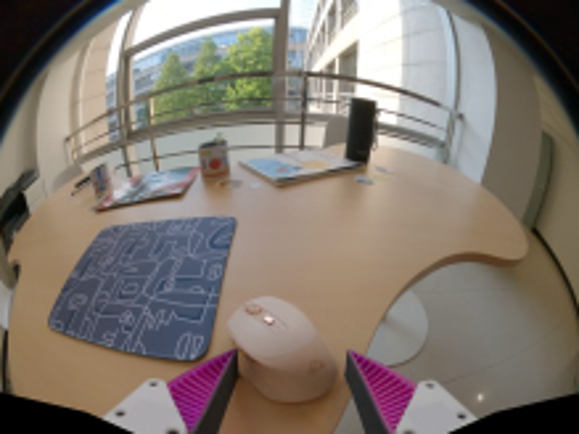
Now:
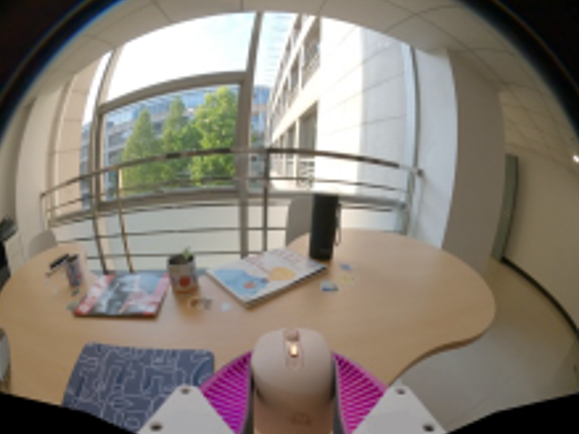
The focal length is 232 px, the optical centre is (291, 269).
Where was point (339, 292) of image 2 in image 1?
[375, 186]
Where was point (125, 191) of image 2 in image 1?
[156, 118]
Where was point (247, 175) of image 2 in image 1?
[284, 96]
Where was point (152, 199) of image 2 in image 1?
[185, 122]
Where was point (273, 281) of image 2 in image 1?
[307, 168]
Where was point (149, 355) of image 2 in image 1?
[167, 225]
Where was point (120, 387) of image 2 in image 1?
[128, 257]
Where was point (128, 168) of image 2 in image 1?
[159, 96]
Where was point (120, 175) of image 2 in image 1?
[151, 104]
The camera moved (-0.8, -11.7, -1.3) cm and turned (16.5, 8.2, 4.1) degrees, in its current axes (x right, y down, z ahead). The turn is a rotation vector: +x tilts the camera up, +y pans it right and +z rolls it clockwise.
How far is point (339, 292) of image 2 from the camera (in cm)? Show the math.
Same point in image 1: (375, 186)
Lens distortion: too large to triangulate
Estimated depth ≈ 58.8 cm
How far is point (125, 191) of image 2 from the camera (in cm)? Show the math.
Same point in image 1: (156, 118)
Lens distortion: too large to triangulate
Estimated depth ≈ 160.8 cm
